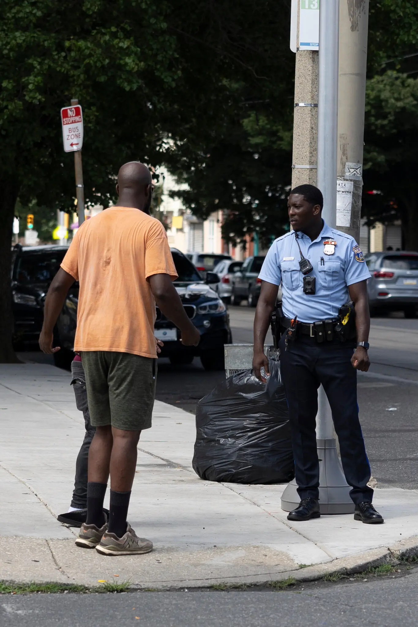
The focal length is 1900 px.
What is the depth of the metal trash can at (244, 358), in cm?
1261.7
